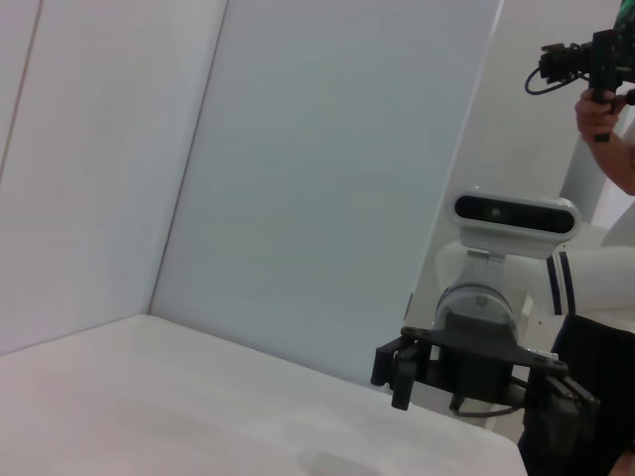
Operator: Tell me the distance from the camera to the spot at pixel [107, 460].
Robot: The camera's distance to the spot at pixel [107, 460] comes out to 20.1 inches.
Operator: Based on this photo, what's the distance between the spot at pixel [349, 407] and the spot at pixel [211, 199]?
Robot: Taking depth into account, the spot at pixel [349, 407] and the spot at pixel [211, 199] are 14.5 inches apart.
Operator: I want to know how far the spot at pixel [411, 16] is from the camera.
Robot: Along the camera's viewing axis, the spot at pixel [411, 16] is 33.7 inches out.
